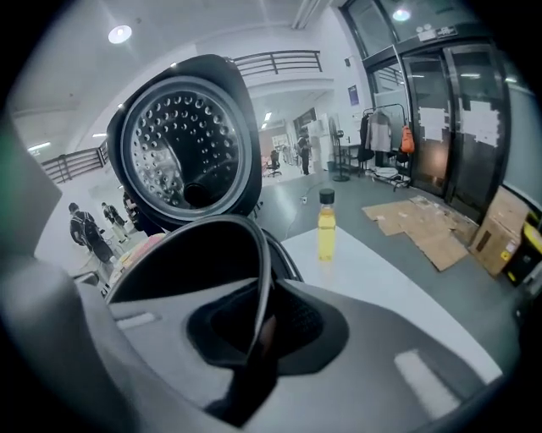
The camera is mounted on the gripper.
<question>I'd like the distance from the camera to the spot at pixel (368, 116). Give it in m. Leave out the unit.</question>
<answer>1.74</answer>
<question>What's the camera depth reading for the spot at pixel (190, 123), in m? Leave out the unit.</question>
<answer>0.14</answer>
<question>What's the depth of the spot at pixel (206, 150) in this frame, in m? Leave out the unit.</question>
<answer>0.16</answer>
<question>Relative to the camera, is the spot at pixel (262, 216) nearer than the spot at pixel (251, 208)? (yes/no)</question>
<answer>no</answer>
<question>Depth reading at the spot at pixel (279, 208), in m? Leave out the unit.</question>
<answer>2.34</answer>
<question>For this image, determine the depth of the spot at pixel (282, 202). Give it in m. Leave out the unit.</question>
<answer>2.53</answer>
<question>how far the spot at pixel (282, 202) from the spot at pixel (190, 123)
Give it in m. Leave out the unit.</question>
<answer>2.41</answer>
